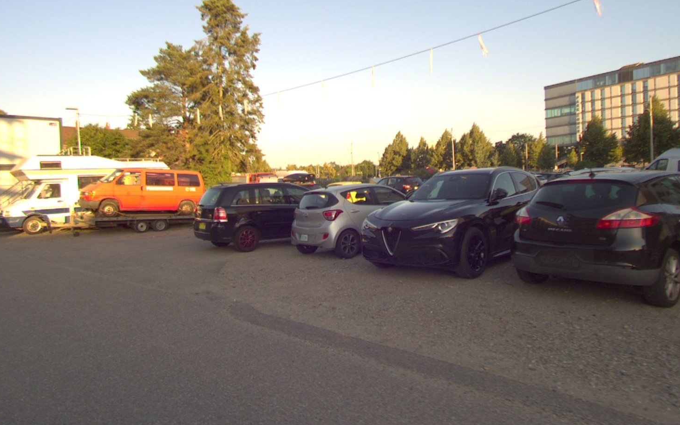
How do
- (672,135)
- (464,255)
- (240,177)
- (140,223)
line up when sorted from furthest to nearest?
(672,135) → (240,177) → (140,223) → (464,255)

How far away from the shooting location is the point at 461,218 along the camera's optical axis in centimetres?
658

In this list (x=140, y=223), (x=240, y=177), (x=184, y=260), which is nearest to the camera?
(x=184, y=260)

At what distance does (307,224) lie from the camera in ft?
32.2

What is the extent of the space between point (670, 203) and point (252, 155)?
40885 millimetres

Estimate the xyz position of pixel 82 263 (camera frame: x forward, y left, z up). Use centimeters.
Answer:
(1054, 578, -109)

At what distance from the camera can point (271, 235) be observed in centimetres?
1154

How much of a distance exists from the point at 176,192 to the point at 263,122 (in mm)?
24920

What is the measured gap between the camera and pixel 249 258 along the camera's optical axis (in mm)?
10259

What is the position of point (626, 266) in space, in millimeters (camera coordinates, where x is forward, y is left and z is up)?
(4774, -2947, -537)

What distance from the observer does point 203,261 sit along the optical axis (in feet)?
33.4

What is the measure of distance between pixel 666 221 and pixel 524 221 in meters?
1.42

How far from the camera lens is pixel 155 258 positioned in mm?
10864

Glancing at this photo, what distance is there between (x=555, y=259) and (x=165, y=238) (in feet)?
44.4

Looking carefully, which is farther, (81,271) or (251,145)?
(251,145)

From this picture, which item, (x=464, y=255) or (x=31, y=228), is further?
(x=31, y=228)

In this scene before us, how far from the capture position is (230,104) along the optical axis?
40.8m

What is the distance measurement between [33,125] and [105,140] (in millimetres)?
40798

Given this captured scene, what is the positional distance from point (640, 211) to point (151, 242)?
13.4 metres

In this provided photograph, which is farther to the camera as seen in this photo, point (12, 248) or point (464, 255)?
point (12, 248)

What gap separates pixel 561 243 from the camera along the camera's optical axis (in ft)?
17.2

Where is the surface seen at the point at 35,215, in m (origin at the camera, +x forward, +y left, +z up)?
(18.07, 11.77, -0.09)

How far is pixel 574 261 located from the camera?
5123 millimetres
